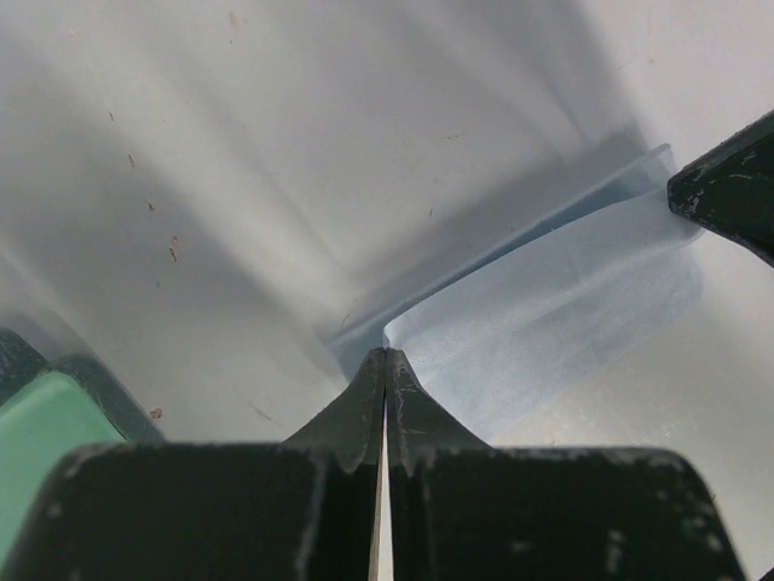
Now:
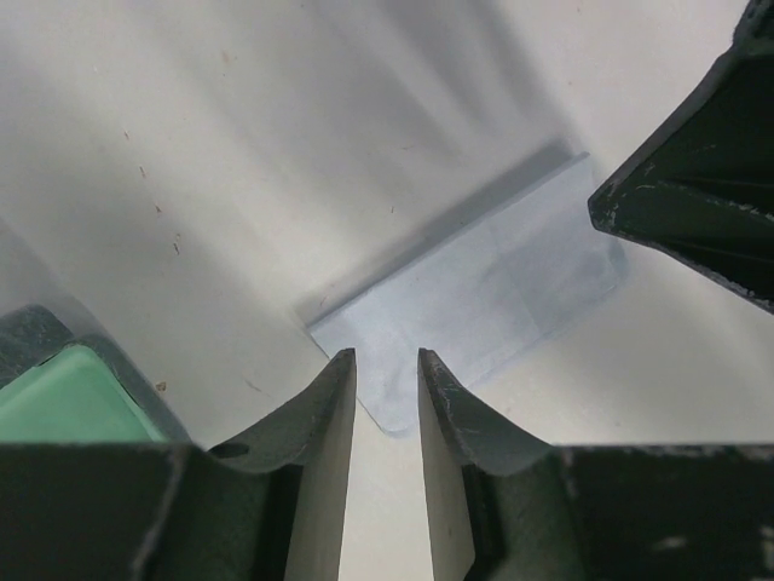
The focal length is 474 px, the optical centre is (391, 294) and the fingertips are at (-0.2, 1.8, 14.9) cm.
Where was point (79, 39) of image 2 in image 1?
out of view
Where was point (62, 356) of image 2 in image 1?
[35, 385]
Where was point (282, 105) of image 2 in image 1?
[301, 81]
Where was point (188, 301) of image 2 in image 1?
[187, 317]
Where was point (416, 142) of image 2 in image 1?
[462, 130]
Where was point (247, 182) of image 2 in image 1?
[257, 175]
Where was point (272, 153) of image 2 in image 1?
[287, 140]
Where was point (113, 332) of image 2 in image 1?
[99, 351]
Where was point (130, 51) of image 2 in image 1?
[114, 9]
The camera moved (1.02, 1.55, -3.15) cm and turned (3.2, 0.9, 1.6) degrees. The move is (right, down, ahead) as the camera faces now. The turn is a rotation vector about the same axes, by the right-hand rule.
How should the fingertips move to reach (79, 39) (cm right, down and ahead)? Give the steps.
Same point in image 1: out of view, so can't triangulate
Depth by eye ≈ 17.1 cm
Right of the camera ≈ -11.4 cm
Down from the camera ≈ -9.3 cm
From the fingertips = (right, down, depth) − fingertips = (-11.4, -9.3, 17.1) − (-0.2, 1.8, 14.9) = (-11.2, -11.1, 2.2) cm
Is that point where the fingertips would close? no
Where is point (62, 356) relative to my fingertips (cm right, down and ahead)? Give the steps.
Same point in image 1: (35, 385)
Lens distortion: small
With the camera's turn undone = (35, 385) rotated by (-3.2, -0.9, -1.6) degrees = (22, 424)
Disparity in y = 424 − 356 = 68 px
Pixels from centre = 424 − 294 = 130 px
Depth = (focal length × move down − pixels from centre × move ahead) ÷ disparity = (474 × 1.55 − 130 × (-3.15)) ÷ 68 = (734.7 − (-409.5)) ÷ 68 = 1144.2 ÷ 68 = 16.8 cm
Right of the camera = (x − centre x) × depth ÷ focal length = (62 − 391) × 16.8 ÷ 474 = -11.7 cm
Down from the camera = (y − centre y) × depth ÷ focal length = (356 − 294) × 16.8 ÷ 474 = 2.2 cm
From the fingertips = (right, down, depth) − fingertips = (-11.7, 2.2, 16.8) − (-0.2, 1.8, 14.9) = (-11.5, 0.4, 1.9) cm
Is that point where the fingertips would close? no
